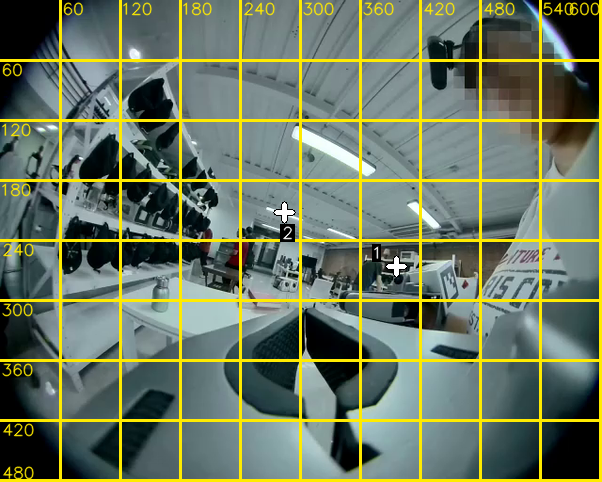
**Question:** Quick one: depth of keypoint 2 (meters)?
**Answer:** About 4.41m.

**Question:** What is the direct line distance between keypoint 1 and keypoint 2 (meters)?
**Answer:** ~3.78m

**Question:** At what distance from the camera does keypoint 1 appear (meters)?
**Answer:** About 3.70m from the camera.

